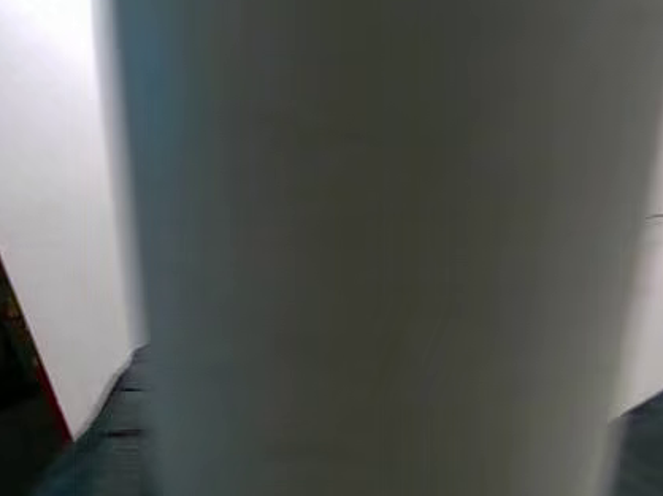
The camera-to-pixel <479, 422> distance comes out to 6cm.
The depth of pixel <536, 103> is 6cm.
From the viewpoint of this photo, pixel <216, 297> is 6cm away.
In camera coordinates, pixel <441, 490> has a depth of 6cm.
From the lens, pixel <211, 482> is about 7cm away.
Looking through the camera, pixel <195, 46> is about 6cm away.
